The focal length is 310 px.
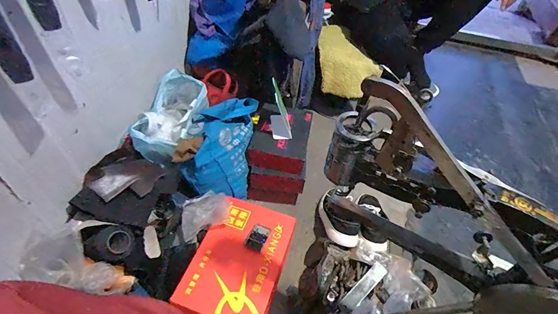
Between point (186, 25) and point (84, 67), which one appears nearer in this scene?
point (84, 67)

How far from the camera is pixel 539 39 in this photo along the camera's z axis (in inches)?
64.52

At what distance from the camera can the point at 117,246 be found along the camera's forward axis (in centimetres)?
70.1

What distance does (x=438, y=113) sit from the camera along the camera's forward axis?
1296 millimetres

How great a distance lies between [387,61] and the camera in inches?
53.00

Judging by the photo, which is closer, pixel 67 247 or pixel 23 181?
pixel 23 181

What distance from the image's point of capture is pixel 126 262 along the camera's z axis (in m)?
0.702

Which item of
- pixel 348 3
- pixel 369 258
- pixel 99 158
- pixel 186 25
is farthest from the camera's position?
pixel 348 3

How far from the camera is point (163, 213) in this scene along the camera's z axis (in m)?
0.762

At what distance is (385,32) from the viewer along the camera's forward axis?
128.8cm

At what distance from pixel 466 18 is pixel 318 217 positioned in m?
0.964

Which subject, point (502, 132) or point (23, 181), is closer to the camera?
point (23, 181)

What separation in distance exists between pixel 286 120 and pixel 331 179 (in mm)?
436

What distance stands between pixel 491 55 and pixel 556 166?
2.442 feet

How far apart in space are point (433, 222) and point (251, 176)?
1.950 ft

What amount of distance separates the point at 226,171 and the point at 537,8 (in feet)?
6.425

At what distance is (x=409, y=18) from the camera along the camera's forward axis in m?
1.238

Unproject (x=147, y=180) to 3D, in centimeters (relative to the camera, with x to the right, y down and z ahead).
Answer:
(-32.4, 5.8, 76.0)

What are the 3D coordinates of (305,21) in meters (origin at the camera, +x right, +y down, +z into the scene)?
(0.081, -0.413, 0.935)

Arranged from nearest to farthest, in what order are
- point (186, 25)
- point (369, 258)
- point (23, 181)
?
point (23, 181)
point (369, 258)
point (186, 25)

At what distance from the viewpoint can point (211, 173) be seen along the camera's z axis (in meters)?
0.799

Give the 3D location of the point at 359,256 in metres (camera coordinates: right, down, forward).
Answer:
(0.214, 0.264, 0.816)

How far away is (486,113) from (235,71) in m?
1.101
